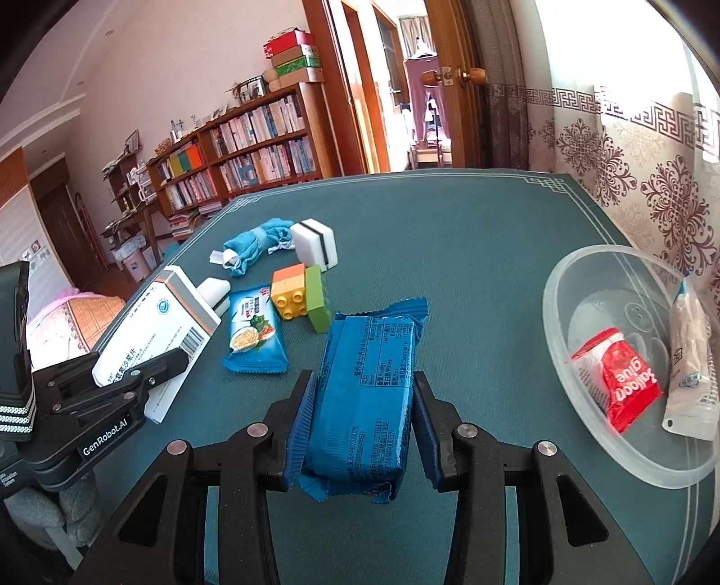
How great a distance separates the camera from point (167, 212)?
1.848 meters

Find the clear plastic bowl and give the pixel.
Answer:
[558, 315]

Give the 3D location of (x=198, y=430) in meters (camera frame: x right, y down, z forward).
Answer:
(-0.131, 0.101, 0.179)

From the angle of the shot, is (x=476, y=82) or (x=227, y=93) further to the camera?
(x=227, y=93)

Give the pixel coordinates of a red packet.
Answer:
(619,378)

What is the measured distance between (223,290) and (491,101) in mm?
1011

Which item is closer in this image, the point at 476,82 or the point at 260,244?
the point at 260,244

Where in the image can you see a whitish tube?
(691, 360)

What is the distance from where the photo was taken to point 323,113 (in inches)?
48.34

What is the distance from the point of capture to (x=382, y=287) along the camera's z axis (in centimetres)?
26.0

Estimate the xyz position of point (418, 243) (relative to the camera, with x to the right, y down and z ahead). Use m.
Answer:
(0.065, -0.069, 0.302)

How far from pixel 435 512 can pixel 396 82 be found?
139.22 inches

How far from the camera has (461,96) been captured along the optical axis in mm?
546

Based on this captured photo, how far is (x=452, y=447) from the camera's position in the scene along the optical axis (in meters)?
0.071

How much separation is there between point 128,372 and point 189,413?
8.5 centimetres

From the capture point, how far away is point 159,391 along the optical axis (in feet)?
0.506

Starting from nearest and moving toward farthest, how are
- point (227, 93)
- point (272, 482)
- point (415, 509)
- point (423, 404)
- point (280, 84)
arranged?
point (272, 482), point (423, 404), point (415, 509), point (280, 84), point (227, 93)

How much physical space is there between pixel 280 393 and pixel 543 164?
90.6 centimetres

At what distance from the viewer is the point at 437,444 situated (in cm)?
7.3

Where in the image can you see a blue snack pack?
(365, 396)

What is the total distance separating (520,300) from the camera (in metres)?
0.210
